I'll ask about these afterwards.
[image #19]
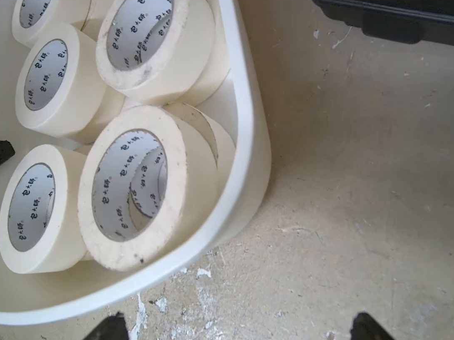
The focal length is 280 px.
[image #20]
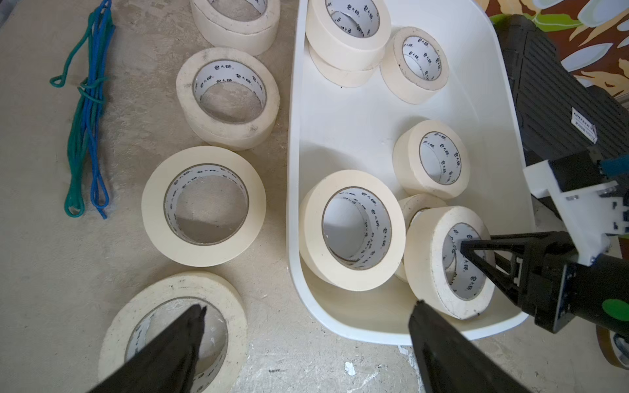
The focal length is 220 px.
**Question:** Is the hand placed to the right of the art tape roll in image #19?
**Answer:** yes

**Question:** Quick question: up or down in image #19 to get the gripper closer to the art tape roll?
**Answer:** up

